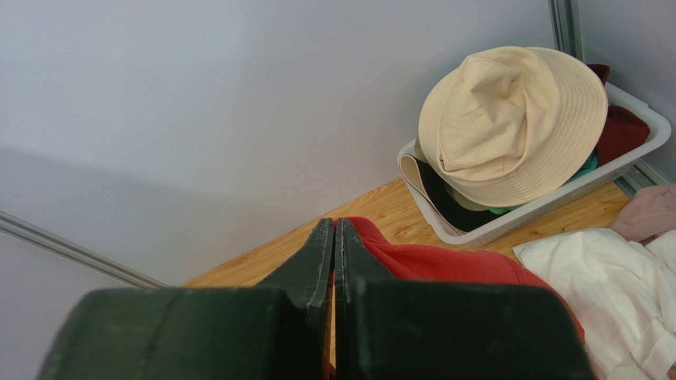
> More than 900 mm between the camera and the bucket hat @ [512, 119]? Yes or no?
No.
> Quick one: depth of the point at [500, 69] in mm? Number only.
466
> For this image, determine the depth of the point at [16, 124]. Give it in mm. Number only.
626
> Does the gap between the lens and the point at [553, 97] exceed 1100 mm? Yes or no?
No.
> Please report the distance between the lens and the point at [253, 49]. Give it in mm. Number only.
572
